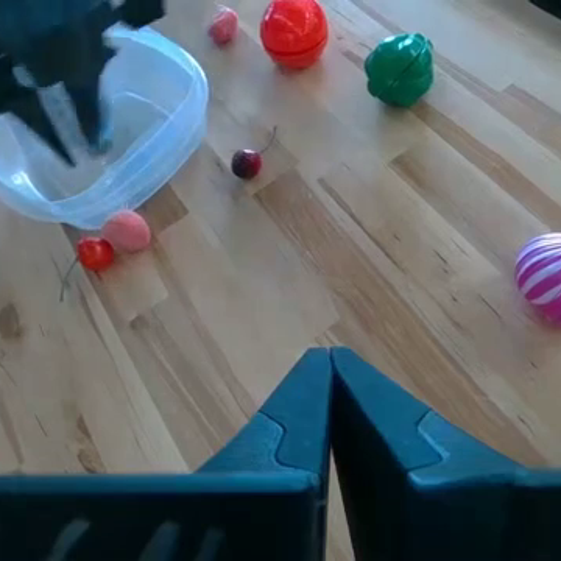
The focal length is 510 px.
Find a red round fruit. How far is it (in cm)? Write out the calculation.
Position in the image: (292, 30)
Edge pixels: (261, 35), (328, 35)
Size in the image = 328 - 261 = 67 px
True size ≈ 5.6 cm
Depth = focal length * true size / size in the image = 510 * 5.6 / 67 = 42.6 cm
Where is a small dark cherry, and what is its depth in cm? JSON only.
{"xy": [246, 162], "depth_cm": 38.3}
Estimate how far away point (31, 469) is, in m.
0.32
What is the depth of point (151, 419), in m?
0.32
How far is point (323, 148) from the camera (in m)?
0.39
